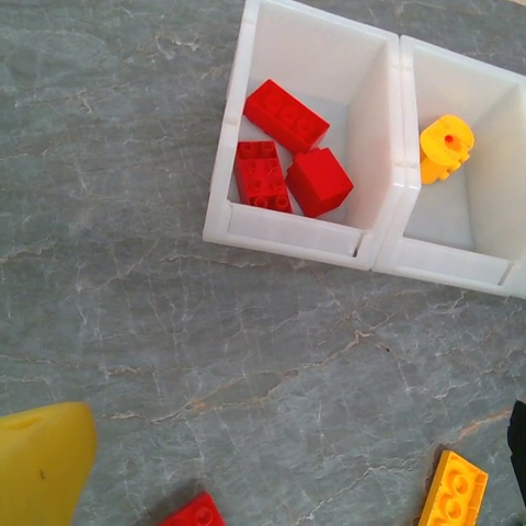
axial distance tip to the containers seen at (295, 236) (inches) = 7.7
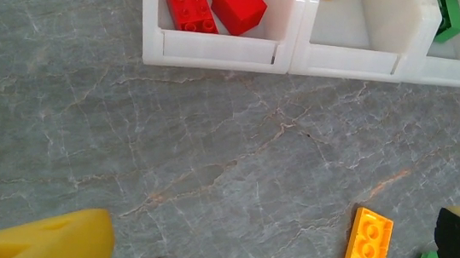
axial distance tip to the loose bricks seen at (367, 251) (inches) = 5.1
